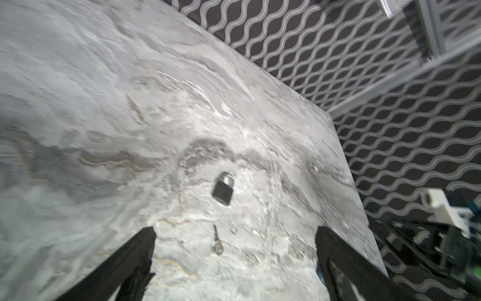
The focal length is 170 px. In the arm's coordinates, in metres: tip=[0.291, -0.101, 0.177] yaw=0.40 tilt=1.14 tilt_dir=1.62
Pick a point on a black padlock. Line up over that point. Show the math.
Black padlock: pixel (223, 187)
Going straight down, the gripper lands at: (153, 247)
Error right in the picture ≈ 0.092 m
Error up in the picture ≈ 0.083 m
Picture right, in the arm's axes = (cos(yaw), sin(yaw)) = (cos(0.40), sin(0.40)) = (0.921, 0.389)
Picture up, in the arm's axes = (-sin(yaw), cos(yaw)) = (-0.389, 0.921)
Move = error right × picture right + error up × picture up = 0.092 × (0.921, 0.389) + 0.083 × (-0.389, 0.921) = (0.052, 0.112) m
New position = tip + move = (0.291, -0.101) + (0.052, 0.112) = (0.343, 0.011) m
Distance to move = √(0.052² + 0.112²) = 0.123 m
Lined up already (within 0.02 m)? 0.123 ≥ 0.02, so no
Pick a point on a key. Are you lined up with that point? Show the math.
Key: pixel (217, 242)
Going straight down, the gripper lands at: (153, 247)
Error right in the picture ≈ 0.092 m
Error up in the picture ≈ 0.007 m
Picture right, in the arm's axes = (cos(yaw), sin(yaw)) = (cos(0.40), sin(0.40)) = (0.921, 0.389)
Picture up, in the arm's axes = (-sin(yaw), cos(yaw)) = (-0.389, 0.921)
Move = error right × picture right + error up × picture up = 0.092 × (0.921, 0.389) + 0.007 × (-0.389, 0.921) = (0.082, 0.042) m
New position = tip + move = (0.291, -0.101) + (0.082, 0.042) = (0.373, -0.059) m
Distance to move = √(0.082² + 0.042²) = 0.092 m
Lined up (within 0.02 m)? 0.092 ≥ 0.02, so no
